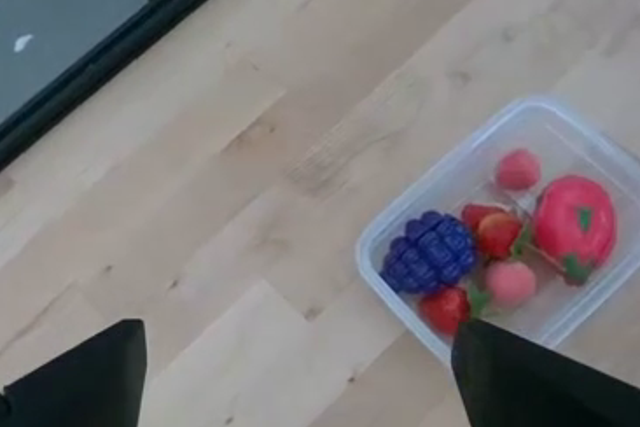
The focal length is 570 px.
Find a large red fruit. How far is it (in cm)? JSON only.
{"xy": [576, 217], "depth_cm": 34.0}
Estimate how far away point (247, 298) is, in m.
0.396
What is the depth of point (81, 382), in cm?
7.7
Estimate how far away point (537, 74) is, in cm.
42.5
